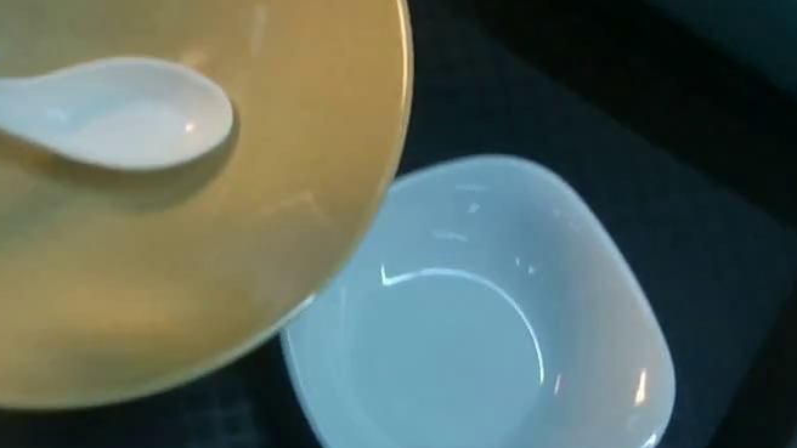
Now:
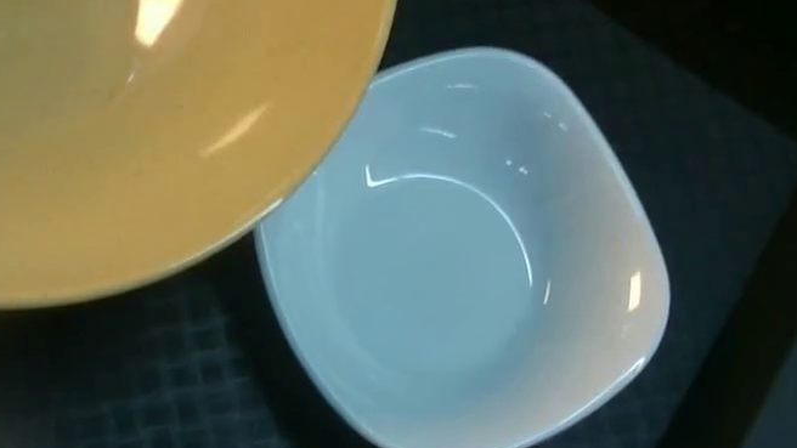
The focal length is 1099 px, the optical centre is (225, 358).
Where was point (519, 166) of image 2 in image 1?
[529, 261]
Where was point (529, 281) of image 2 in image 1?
[540, 370]
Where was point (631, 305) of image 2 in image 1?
[637, 391]
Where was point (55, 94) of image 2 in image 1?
[95, 199]
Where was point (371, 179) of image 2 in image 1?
[386, 277]
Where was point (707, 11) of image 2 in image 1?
[707, 112]
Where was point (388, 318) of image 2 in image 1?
[406, 404]
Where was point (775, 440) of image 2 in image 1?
out of view
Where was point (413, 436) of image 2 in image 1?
out of view
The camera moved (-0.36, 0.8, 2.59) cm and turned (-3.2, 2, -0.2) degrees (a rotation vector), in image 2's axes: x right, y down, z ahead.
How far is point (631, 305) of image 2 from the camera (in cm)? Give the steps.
Same point in image 1: (637, 391)
Lens distortion: small
Without the rotation = (637, 391) rotated by (3.2, -2, 0.2) degrees = (594, 331)
Parallax in x = 594 − 631 = -37 px
Pixels from centre = 594 − 225 = 369 px
Depth = (focal length × move right − pixels from centre × move ahead) ÷ parallax = (1099 × (-0.36) − 369 × 2.59) ÷ (-37) = (-395.64 − 955.71) ÷ (-37) = -1351.35 ÷ (-37) = 36.5 cm
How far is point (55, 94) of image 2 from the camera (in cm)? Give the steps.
Same point in image 1: (95, 199)
Lens distortion: small
Without the rotation = (95, 199) rotated by (3.2, -2, 0.2) degrees = (55, 134)
Parallax in y = 134 − 94 = 40 px
Pixels from centre = 134 − 358 = -224 px
Depth = (focal length × move down − pixels from centre × move ahead) ÷ parallax = (1099 × 0.8 − (-224) × 2.59) ÷ 40 = (879.2 − (-580.16)) ÷ 40 = 1459.36 ÷ 40 = 36.5 cm
